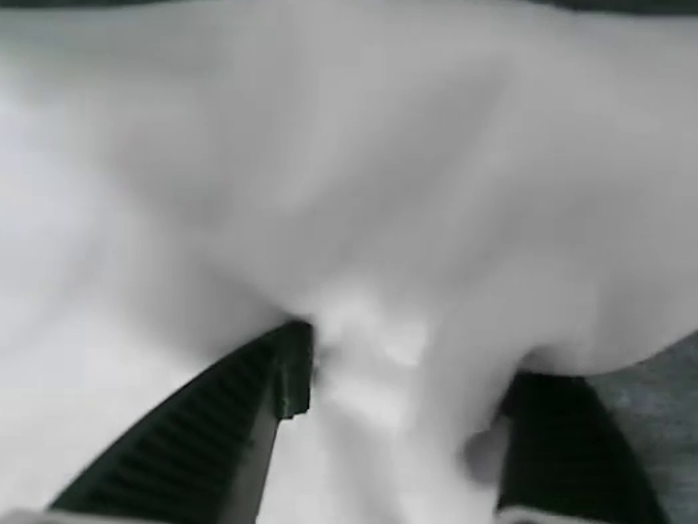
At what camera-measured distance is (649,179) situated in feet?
0.353

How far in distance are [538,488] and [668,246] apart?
5.0 cm

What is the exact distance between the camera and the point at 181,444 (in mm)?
108

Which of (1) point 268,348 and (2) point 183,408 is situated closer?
(2) point 183,408

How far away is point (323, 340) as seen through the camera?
5.71 inches

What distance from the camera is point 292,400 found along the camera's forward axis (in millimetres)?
140

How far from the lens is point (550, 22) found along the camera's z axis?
10.0 cm

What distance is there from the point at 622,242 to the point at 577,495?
0.046 meters

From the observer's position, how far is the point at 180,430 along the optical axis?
0.367 ft

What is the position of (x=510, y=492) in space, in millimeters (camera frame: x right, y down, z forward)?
(26, 37, 98)

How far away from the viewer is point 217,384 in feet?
0.409

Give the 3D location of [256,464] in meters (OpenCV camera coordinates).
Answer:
(-0.018, 0.039, 0.118)

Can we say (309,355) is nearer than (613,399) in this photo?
No

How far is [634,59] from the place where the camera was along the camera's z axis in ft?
0.331

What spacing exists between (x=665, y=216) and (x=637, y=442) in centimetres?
4.9

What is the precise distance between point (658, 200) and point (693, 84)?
0.021 meters

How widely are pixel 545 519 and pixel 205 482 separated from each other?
54 millimetres

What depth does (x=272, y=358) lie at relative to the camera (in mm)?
135

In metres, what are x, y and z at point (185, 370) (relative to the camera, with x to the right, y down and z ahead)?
(-0.040, 0.026, 0.148)

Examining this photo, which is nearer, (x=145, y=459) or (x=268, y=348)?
(x=145, y=459)
